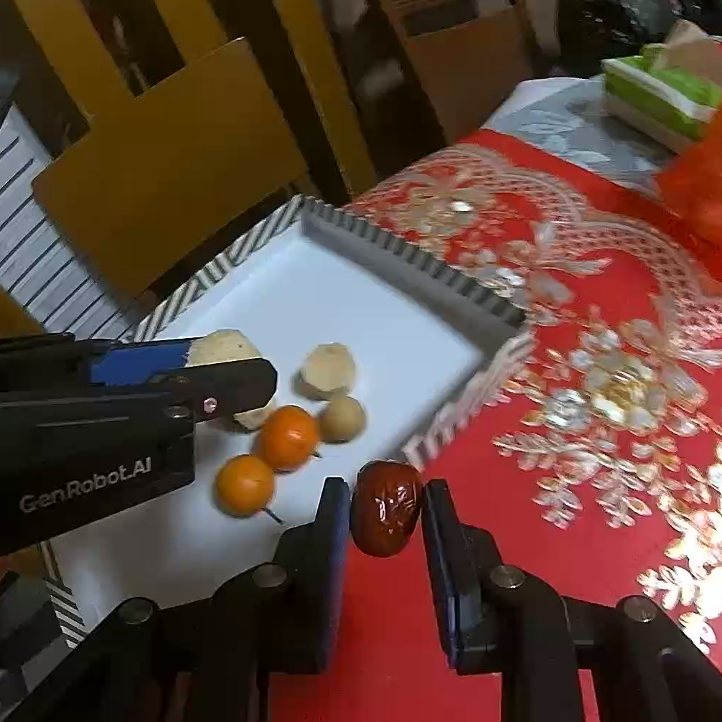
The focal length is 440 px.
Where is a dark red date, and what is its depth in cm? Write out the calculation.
Location: (387, 508)
Opposite edges: (380, 558), (391, 460)
Size in the image = √((391 - 380)² + (558 - 460)²) = 99 px
Real size ≈ 2.8 cm
Depth = focal length × real size / size in the image = 440 × 2.8 / 99 = 12.4 cm
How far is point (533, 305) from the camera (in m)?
0.268
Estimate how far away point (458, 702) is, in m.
0.161
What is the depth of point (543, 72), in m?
0.767
